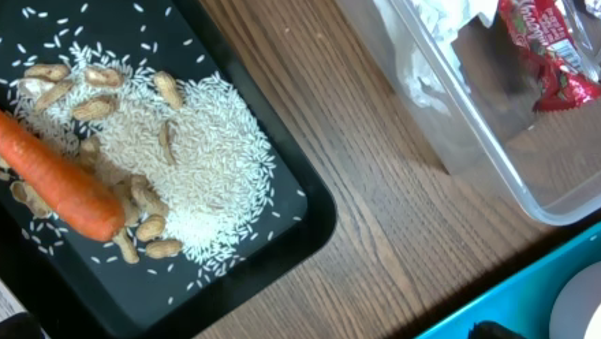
Of pixel 577,187 and pixel 407,215, the one farther from the camera is pixel 407,215.
In camera coordinates, pixel 267,259 has a depth of 297 millimeters.
The distance from the camera to pixel 532,86 is 325 millimeters.
The distance from the camera to pixel 359,238 is 317 millimeters.
